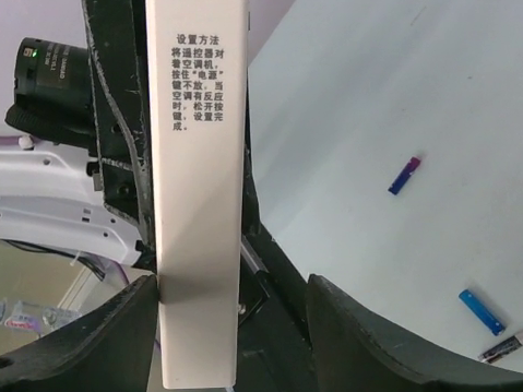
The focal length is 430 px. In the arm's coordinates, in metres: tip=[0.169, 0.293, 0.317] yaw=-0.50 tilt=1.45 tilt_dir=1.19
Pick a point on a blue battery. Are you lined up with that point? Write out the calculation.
Blue battery: pixel (472, 301)
Where the gripper would land if lowered vertically: (231, 282)
Offset right in the image ≈ -0.001 m
Offset up in the image ≈ 0.068 m, ignoring height (the point only appears below the landing spot because of the viewpoint)
Image right, in the arm's axes = (cos(yaw), sin(yaw)) = (cos(-0.50), sin(-0.50)) = (0.878, -0.479)
Image up, in the arm's axes = (-sin(yaw), cos(yaw)) = (0.479, 0.878)
Move = offset right · image right + offset up · image up = -0.001 · (0.878, -0.479) + 0.068 · (0.479, 0.878) = (0.032, 0.060) m
Target = tip + move = (0.169, 0.293) + (0.032, 0.060) = (0.201, 0.353) m
Length of the move = √(0.032² + 0.060²) = 0.068 m
Lined up (within 0.02 m)? 0.068 ≥ 0.02, so no
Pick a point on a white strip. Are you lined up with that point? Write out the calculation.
White strip: pixel (194, 7)
Where the gripper would land if lowered vertically: (231, 282)
Offset right in the image ≈ 0.040 m, ignoring height (the point only appears left of the landing spot because of the viewpoint)
Offset up in the image ≈ 0.054 m
Image right, in the arm's axes = (cos(yaw), sin(yaw)) = (cos(-0.50), sin(-0.50)) = (0.878, -0.479)
Image up, in the arm's axes = (-sin(yaw), cos(yaw)) = (0.479, 0.878)
Move = offset right · image right + offset up · image up = 0.040 · (0.878, -0.479) + 0.054 · (0.479, 0.878) = (0.061, 0.028) m
Target = tip + move = (0.169, 0.293) + (0.061, 0.028) = (0.230, 0.321) m
Length of the move = √(0.061² + 0.028²) = 0.067 m
Lined up (within 0.02 m)? 0.067 ≥ 0.02, so no
